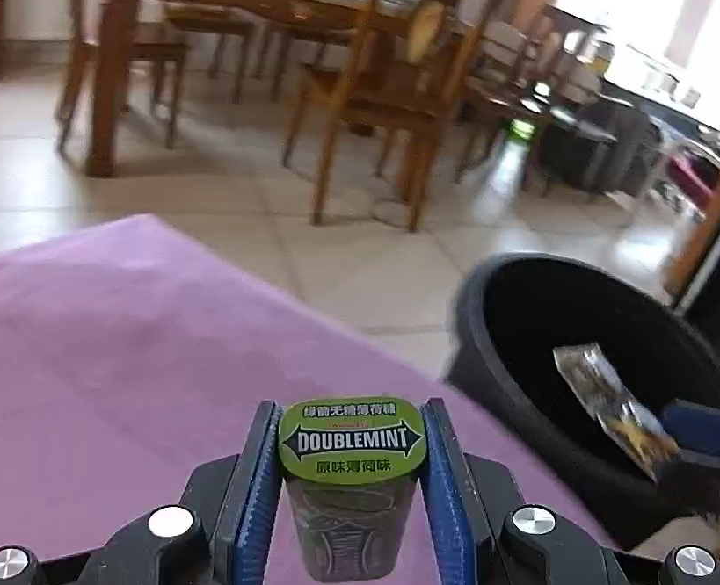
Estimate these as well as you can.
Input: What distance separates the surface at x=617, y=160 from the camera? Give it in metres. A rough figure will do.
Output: 2.77 metres
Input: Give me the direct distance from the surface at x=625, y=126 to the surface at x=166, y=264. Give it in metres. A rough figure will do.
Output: 2.94 metres
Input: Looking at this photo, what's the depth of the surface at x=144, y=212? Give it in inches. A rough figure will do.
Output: 65 inches
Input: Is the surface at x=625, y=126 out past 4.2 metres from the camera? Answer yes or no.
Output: No
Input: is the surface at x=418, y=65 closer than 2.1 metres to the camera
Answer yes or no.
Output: Yes
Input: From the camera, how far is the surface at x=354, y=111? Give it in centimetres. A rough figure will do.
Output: 172 centimetres
